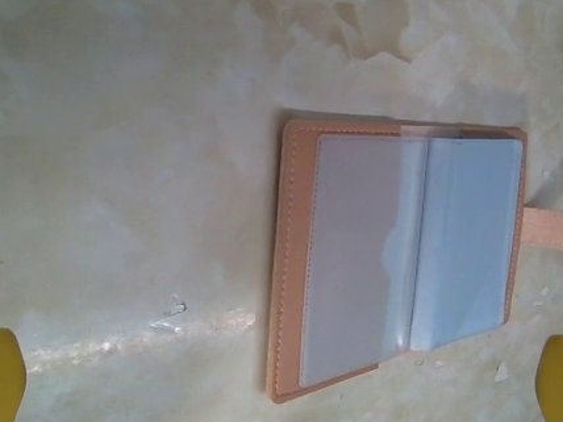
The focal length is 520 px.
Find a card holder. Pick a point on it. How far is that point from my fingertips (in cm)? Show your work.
Where the fingertips would meet: pixel (279, 358), depth ≈ 9.4 cm
Card holder: pixel (403, 214), depth ≈ 21.0 cm
Forward = object depth - fingertip depth = 21.0 - 9.4 = 11.6 cm
Right of the fingertips ≈ 5.1 cm
Down from the fingertips ≈ -1.6 cm
Straight-line distance = √(forward² + right² + down²) = √(11.6² + 5.1² + (-1.6)²) = 12.8 cm
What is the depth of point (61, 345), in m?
0.147
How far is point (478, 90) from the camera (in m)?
0.245
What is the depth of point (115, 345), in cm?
15.7
